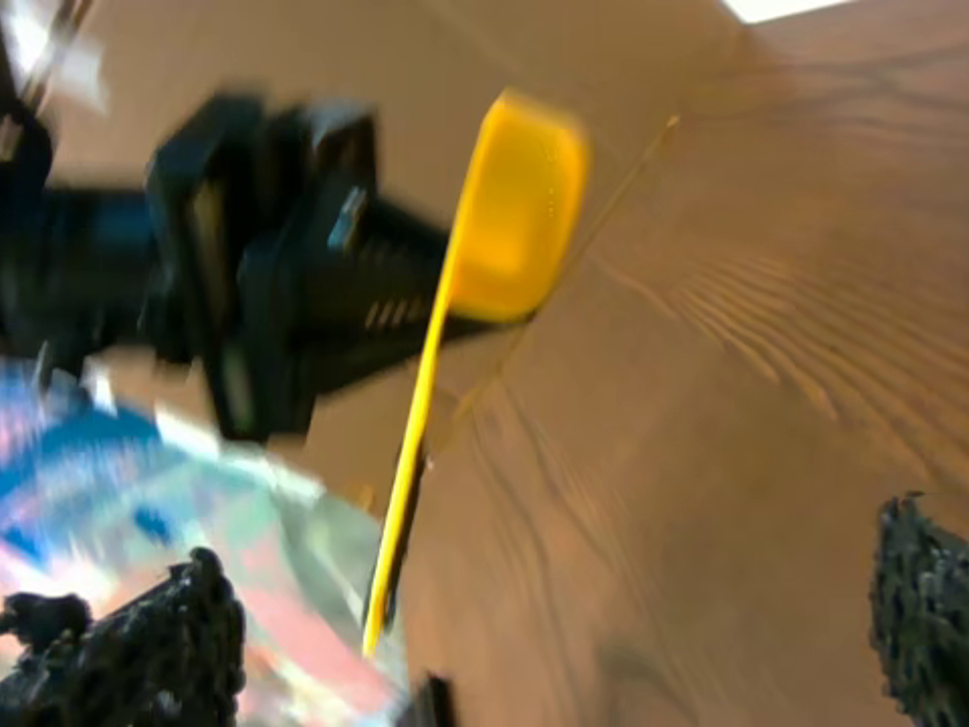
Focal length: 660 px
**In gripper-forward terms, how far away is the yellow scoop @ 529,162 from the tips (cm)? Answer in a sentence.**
Along the gripper's pointing direction, the yellow scoop @ 529,162 lies ahead of the fingertips by 11.9 centimeters.

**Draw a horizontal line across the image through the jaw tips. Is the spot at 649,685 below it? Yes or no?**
Yes.

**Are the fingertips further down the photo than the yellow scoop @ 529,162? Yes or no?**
Yes.

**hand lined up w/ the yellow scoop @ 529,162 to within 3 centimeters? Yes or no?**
No.

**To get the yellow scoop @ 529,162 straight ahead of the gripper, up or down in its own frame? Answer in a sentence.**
In gripper coordinates, pointing straight at the yellow scoop @ 529,162 requires the gripper to move up.

